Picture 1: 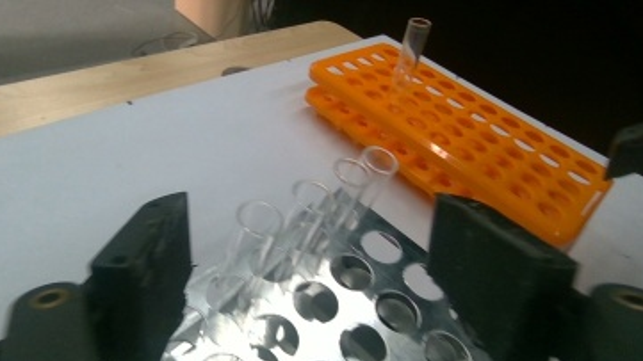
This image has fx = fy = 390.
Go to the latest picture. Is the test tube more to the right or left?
right
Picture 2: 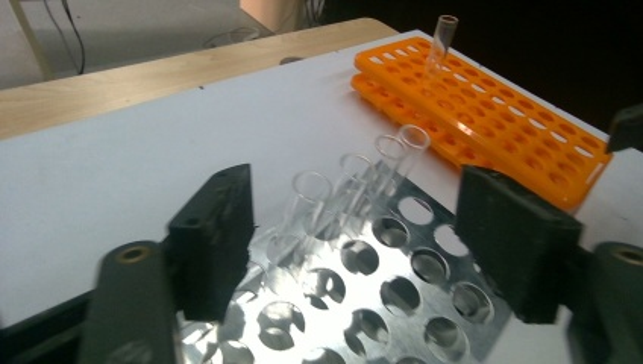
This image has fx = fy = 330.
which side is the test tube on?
right
